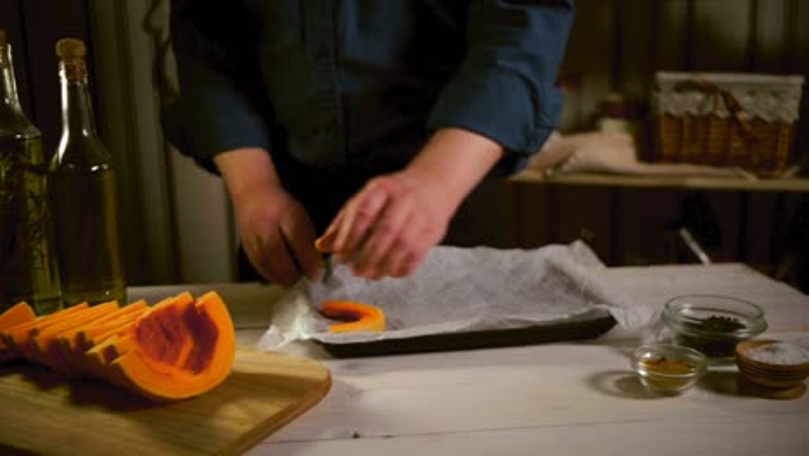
Input: How far is the pumpkin slice @ x=177, y=349 from where the picture was taken, in feet? Round it.
Output: 5 feet
Input: What's the span of the clear glass bottle @ x=85, y=194 along its longest direction, in feet? Round it.
Output: 1 foot
Input: Quick one: is the pumpkin slice @ x=177, y=349 under 0.63 feet wide? Write 1 for yes and 0 for no.
Output: 1
Input: Depth to the metal baking tray @ x=481, y=337, please. [feet] Round it.
Output: 5 feet
